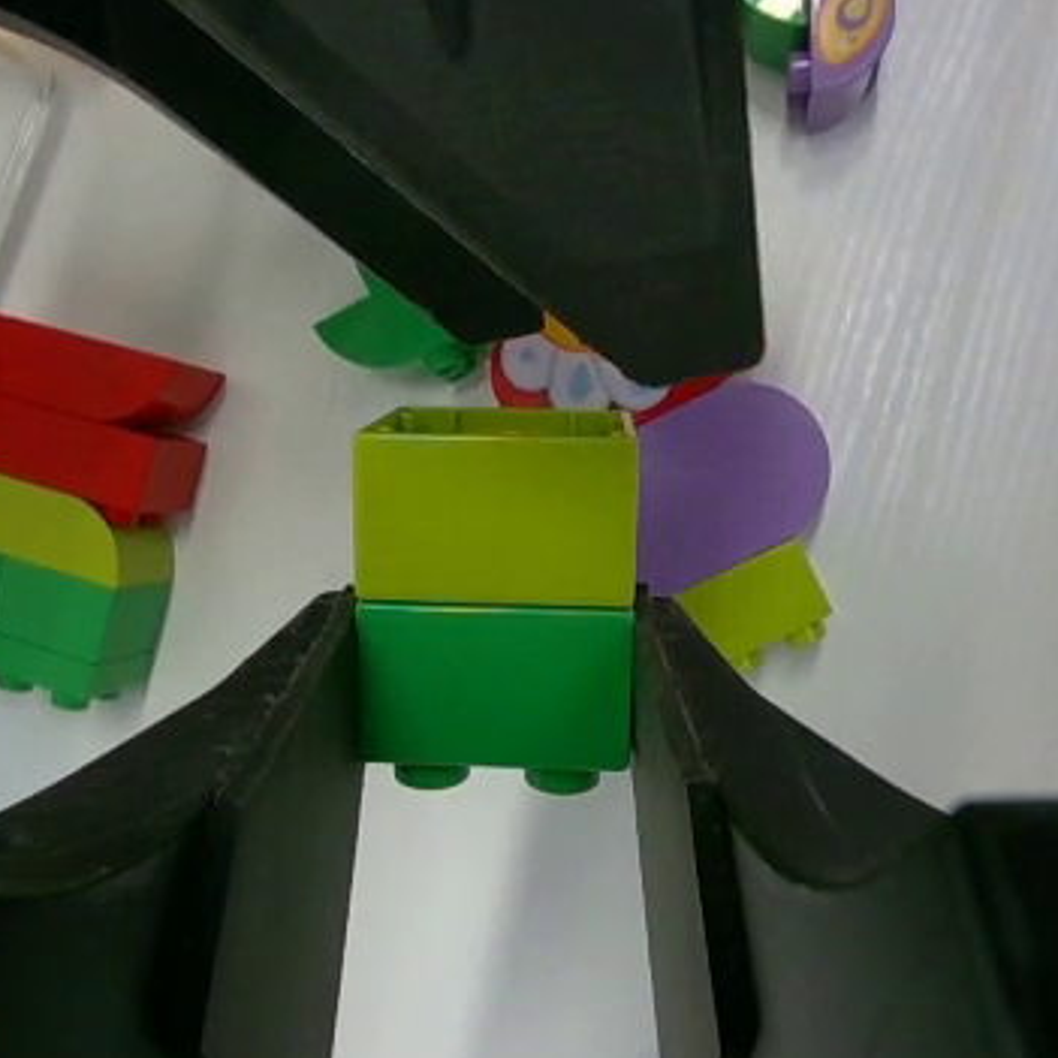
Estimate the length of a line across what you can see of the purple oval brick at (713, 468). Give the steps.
Physical span ≈ 3.8 cm
Opposite edges: (684, 404), (755, 557)
Span in pixels = √((755 − 684)² + (557 − 404)²) = 169 px
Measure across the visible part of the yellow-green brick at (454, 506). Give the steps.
Physical span ≈ 3.1 cm
Opposite edges: (355, 504), (636, 510)
Span in pixels = √((636 − 355)² + (510 − 504)²) = 281 px
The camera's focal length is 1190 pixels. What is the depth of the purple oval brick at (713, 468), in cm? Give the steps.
Depth = focal length × physical span / span in pixels = 1190 × 3.8 / 169 = 26.8 cm
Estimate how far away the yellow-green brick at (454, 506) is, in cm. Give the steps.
Depth = focal length × physical span / span in pixels = 1190 × 3.1 / 281 = 13.1 cm
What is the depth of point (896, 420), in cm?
29.4
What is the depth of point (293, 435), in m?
0.314
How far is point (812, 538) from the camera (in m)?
0.296
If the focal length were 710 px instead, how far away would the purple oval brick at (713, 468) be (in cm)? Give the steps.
Depth = focal length × physical span / span in pixels = 710 × 3.8 / 169 = 16.0 cm
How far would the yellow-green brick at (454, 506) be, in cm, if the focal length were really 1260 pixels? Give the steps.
Depth = focal length × physical span / span in pixels = 1260 × 3.1 / 281 = 13.9 cm
